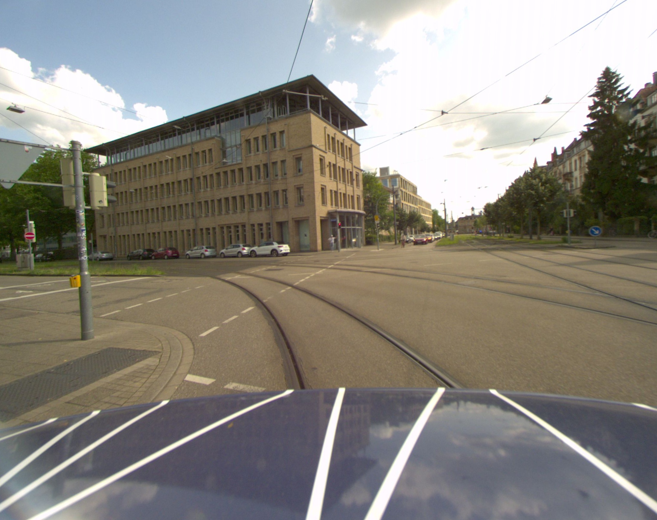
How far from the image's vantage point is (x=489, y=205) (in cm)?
6610

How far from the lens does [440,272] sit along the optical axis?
11860 mm

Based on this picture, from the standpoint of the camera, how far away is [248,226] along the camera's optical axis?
3536 cm

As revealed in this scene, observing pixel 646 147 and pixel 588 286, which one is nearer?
pixel 588 286

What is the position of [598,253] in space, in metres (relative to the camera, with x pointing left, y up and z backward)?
(-15.18, 0.35, -15.83)

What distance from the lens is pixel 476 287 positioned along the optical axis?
850cm

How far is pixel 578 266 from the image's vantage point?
11371 mm

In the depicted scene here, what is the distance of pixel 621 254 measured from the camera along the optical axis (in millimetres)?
14919

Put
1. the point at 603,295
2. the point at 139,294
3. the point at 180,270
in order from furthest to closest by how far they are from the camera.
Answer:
1. the point at 180,270
2. the point at 139,294
3. the point at 603,295

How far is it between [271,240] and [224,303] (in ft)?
88.2

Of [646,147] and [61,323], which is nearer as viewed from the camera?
[61,323]

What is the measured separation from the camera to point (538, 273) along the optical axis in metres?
10.3

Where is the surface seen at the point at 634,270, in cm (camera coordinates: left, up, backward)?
(-1069, -36, -980)

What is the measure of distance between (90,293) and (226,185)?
90.2 ft

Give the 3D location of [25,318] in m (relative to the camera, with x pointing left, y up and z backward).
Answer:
(7.71, -1.46, -8.00)

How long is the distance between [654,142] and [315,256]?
43.4 metres

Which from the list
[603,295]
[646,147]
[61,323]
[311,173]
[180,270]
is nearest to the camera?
[603,295]

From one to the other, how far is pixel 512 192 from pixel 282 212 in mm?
30512

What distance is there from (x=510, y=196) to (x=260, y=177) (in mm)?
33097

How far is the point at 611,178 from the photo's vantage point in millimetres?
32062

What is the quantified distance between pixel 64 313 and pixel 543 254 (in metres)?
21.8

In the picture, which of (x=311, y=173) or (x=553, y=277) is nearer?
(x=553, y=277)

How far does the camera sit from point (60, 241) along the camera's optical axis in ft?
196
